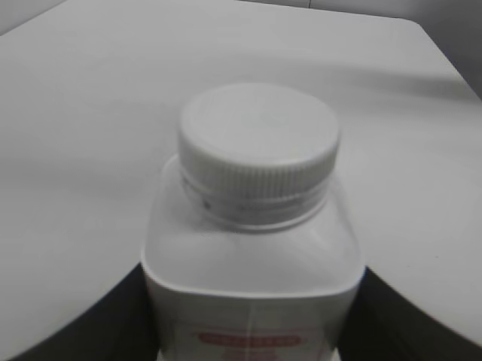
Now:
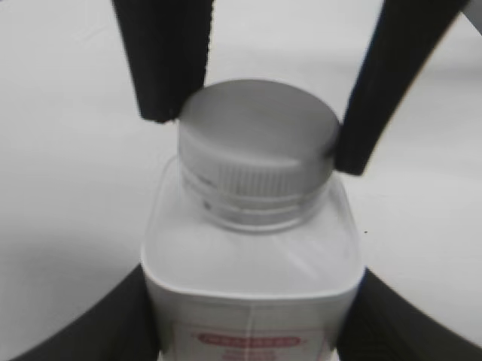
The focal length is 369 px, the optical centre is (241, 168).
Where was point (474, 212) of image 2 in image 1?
[451, 231]
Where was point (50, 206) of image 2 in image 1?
[56, 221]
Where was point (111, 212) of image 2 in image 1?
[115, 227]
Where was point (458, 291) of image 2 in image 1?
[436, 302]
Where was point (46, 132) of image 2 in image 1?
[53, 152]
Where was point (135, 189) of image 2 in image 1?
[138, 206]
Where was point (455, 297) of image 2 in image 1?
[434, 308]
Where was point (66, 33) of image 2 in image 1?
[71, 61]
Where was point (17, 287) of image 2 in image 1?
[26, 296]
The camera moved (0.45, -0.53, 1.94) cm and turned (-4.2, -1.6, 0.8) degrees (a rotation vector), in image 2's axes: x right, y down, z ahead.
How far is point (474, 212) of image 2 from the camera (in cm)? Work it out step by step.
In image 1: (451, 231)
Lens distortion: small
Without the rotation = (451, 231) rotated by (4.2, 1.6, -0.8) degrees = (463, 201)
Shift in x = 463 - 474 = -11 px
Pixels from centre = 463 - 241 = 222 px
Depth = (focal length * move right - pixels from centre * move ahead) / shift = (369 * 0.45 - 222 * 1.94) / (-11) = (166.05 - 430.68) / (-11) = -264.63 / (-11) = 24.1 cm
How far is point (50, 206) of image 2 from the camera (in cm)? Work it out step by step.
In image 1: (56, 221)
Lens distortion: small
Without the rotation = (56, 221) rotated by (4.2, 1.6, -0.8) degrees = (71, 196)
Shift in x = 71 - 50 = 21 px
Pixels from centre = 71 - 241 = -170 px
Depth = (focal length * move right - pixels from centre * move ahead) / shift = (369 * 0.45 - (-170) * 1.94) / 21 = (166.05 - (-329.8)) / 21 = 495.85 / 21 = 23.6 cm
